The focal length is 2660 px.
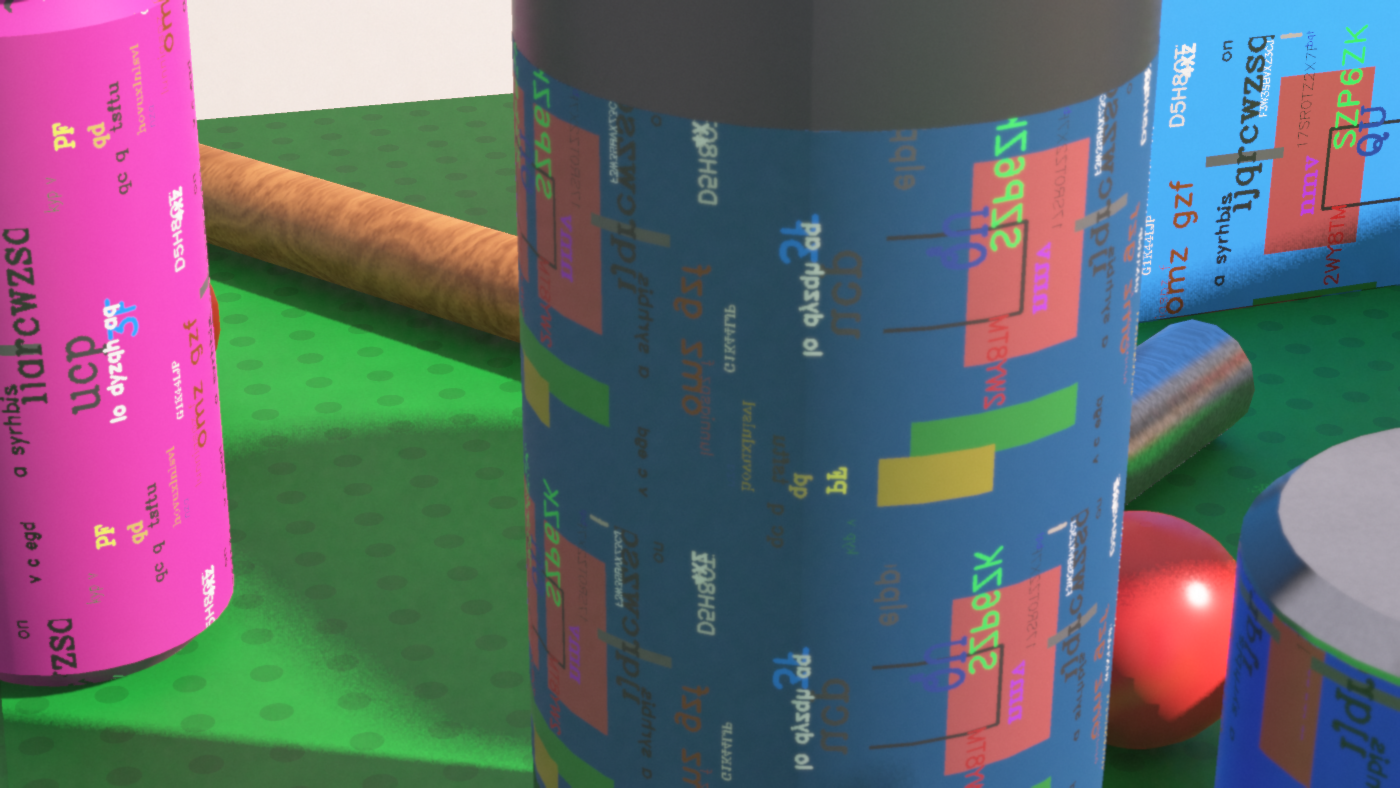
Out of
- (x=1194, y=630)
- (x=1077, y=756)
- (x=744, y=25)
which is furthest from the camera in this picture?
(x=1194, y=630)

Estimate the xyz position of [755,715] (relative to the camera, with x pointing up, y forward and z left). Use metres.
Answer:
(-0.044, 0.360, -0.008)

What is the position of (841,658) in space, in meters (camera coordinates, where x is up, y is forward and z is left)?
(-0.035, 0.354, -0.019)

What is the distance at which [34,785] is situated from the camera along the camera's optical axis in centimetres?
47.3

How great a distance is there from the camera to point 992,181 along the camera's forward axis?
330mm

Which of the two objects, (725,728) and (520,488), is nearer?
(725,728)

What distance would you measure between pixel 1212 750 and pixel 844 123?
203mm

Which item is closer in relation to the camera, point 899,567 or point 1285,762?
point 1285,762

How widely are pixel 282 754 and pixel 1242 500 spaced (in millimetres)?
219

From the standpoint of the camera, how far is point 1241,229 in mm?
662

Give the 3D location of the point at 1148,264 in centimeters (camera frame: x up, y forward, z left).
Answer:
(3.2, 65.7, -11.1)

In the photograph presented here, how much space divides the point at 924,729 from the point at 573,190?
87 mm

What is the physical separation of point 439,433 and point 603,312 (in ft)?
0.862

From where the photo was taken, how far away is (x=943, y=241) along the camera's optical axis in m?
0.331

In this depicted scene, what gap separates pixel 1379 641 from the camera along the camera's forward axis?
281 millimetres

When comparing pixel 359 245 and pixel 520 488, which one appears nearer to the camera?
pixel 520 488

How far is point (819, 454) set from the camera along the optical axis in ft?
1.122

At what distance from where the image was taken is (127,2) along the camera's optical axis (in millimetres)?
457

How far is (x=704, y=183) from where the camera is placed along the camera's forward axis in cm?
33.0

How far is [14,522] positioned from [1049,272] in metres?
0.224

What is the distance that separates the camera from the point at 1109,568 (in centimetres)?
37.8

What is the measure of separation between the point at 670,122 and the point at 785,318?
0.029 meters

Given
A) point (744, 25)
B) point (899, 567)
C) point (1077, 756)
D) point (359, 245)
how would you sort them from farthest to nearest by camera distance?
point (359, 245) → point (1077, 756) → point (899, 567) → point (744, 25)
